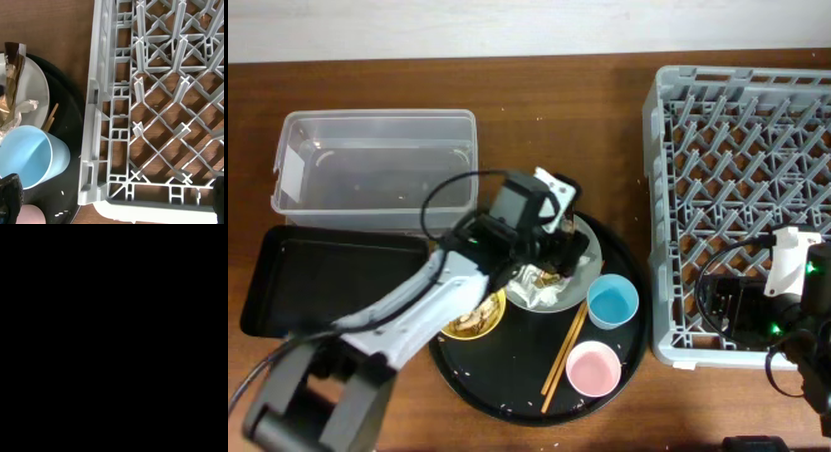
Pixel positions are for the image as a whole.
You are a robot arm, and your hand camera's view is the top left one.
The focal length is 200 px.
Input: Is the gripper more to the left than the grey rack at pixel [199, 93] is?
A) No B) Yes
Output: B
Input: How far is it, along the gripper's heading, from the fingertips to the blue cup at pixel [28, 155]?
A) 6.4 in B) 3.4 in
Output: A
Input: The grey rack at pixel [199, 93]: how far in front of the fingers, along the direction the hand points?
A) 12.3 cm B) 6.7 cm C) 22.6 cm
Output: C
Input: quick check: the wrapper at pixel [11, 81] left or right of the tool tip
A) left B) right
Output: A
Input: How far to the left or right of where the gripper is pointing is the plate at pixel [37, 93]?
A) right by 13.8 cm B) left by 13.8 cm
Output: B
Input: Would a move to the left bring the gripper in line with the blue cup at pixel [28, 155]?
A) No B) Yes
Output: B
